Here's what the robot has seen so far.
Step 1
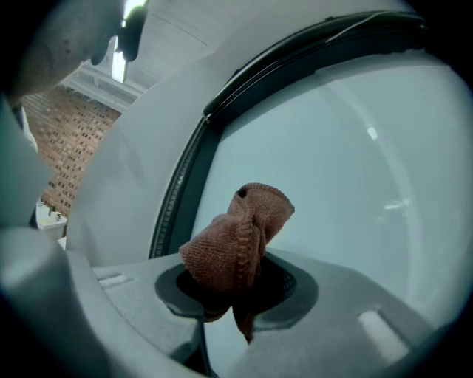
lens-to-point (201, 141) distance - 37 centimetres.
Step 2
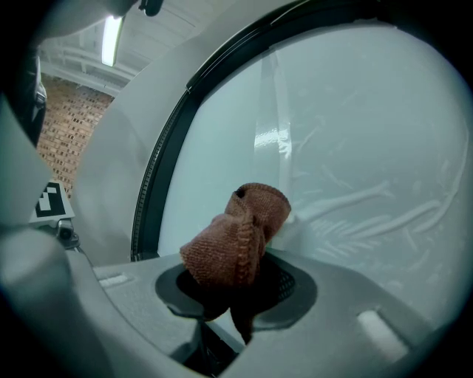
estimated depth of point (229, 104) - 24 centimetres.
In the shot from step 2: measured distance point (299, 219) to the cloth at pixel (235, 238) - 5 centimetres.
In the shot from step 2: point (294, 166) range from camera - 9 centimetres.
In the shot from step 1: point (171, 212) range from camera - 27 centimetres.
